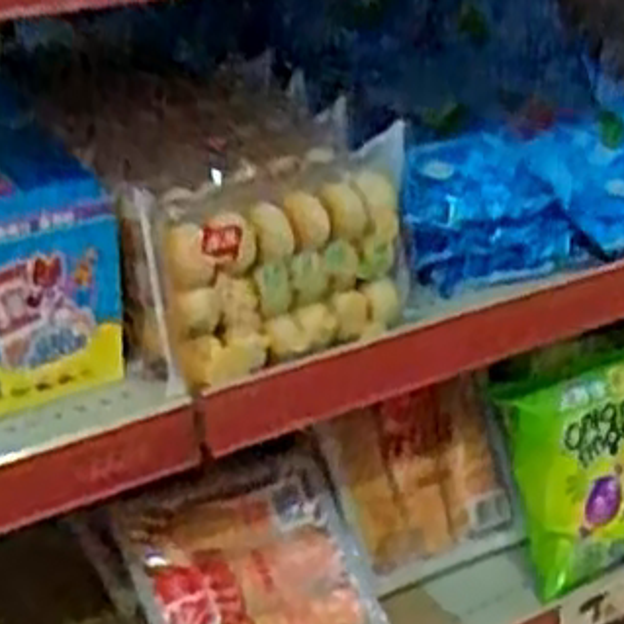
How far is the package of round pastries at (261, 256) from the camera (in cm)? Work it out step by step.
Edges: (126, 310), (402, 238)
Actual size ≈ 17.8 cm
Size in pixels = √((402 - 126)² + (310 - 238)²) = 285 px
Focal length ≈ 1360 px
Distance from the camera = focal length · actual size / size in pixels = 1360 · 17.8 / 285 = 84.9 cm
